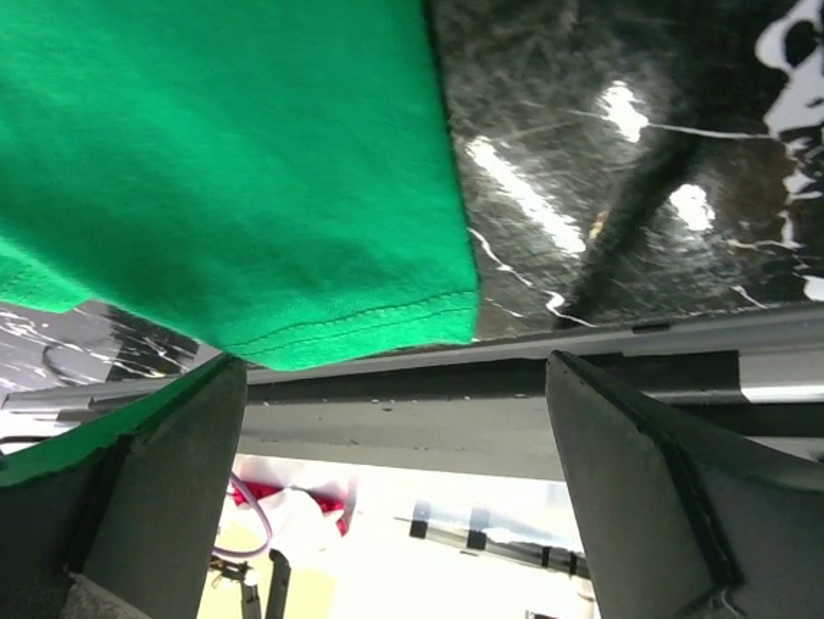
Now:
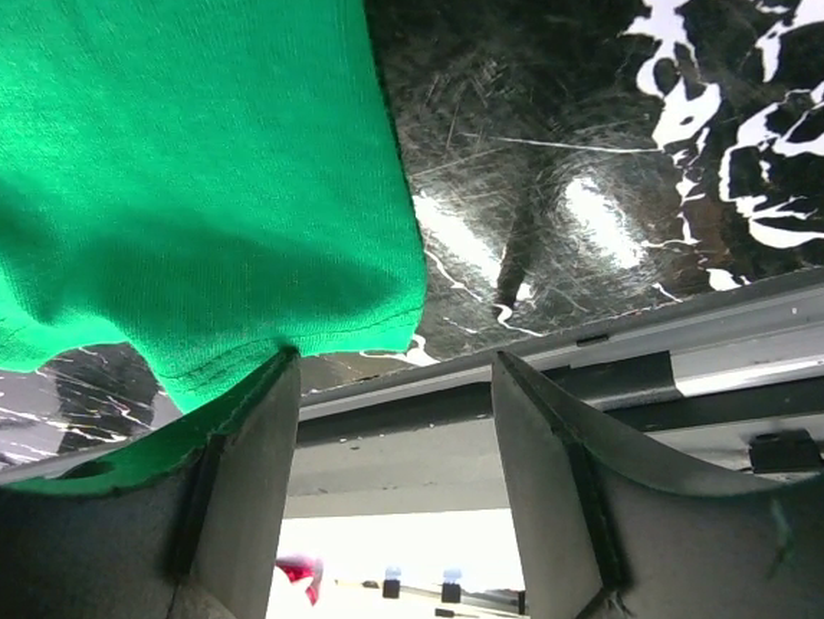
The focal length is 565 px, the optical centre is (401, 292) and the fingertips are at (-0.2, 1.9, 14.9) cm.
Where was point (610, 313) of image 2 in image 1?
[677, 311]
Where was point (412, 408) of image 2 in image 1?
[446, 377]
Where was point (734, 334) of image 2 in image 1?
[818, 339]
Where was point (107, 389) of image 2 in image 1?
[142, 331]
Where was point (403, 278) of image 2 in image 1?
[445, 259]
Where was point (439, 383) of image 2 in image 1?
[474, 355]
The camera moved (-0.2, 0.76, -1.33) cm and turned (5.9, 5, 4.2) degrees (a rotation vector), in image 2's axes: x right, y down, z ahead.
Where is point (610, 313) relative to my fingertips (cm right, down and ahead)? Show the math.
In image 1: (677, 311)
Lens distortion: small
With the camera's turn undone = (677, 311) rotated by (-5.9, -5, -4.2) degrees = (623, 350)
Disparity in y = 350 - 313 = 37 px
Pixels from centre = 350 - 292 = 58 px
Depth = (focal length · move down - pixels from centre · move ahead) / disparity = (565 · 0.76 - 58 · (-1.33)) / 37 = (429.4 - (-77.14)) / 37 = 506.54 / 37 = 13.7 cm
Right of the camera = (x - centre x) · depth / focal length = (610 - 401) · 13.7 / 565 = 5.1 cm
Down from the camera = (y - centre y) · depth / focal length = (313 - 292) · 13.7 / 565 = 0.5 cm
From the fingertips = (right, down, depth) - fingertips = (5.1, 0.5, 13.7) - (-0.2, 1.9, 14.9) = (5.3, -1.4, -1.2) cm
Between the fingers? no
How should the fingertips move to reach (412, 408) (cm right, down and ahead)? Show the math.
In image 1: (446, 377)
Lens distortion: small
With the camera's turn undone = (446, 377) rotated by (-5.9, -5, -4.2) degrees = (405, 435)
Disparity in y = 435 - 408 = 27 px
Pixels from centre = 435 - 292 = 143 px
Depth = (focal length · move down - pixels from centre · move ahead) / disparity = (565 · 0.76 - 143 · (-1.33)) / 27 = (429.4 - (-190.19)) / 27 = 619.59 / 27 = 22.9 cm
Right of the camera = (x - centre x) · depth / focal length = (412 - 401) · 22.9 / 565 = 0.4 cm
Down from the camera = (y - centre y) · depth / focal length = (408 - 292) · 22.9 / 565 = 4.7 cm
From the fingertips = (right, down, depth) - fingertips = (0.4, 4.7, 22.9) - (-0.2, 1.9, 14.9) = (0.6, 2.8, 8.0) cm
Between the fingers? no
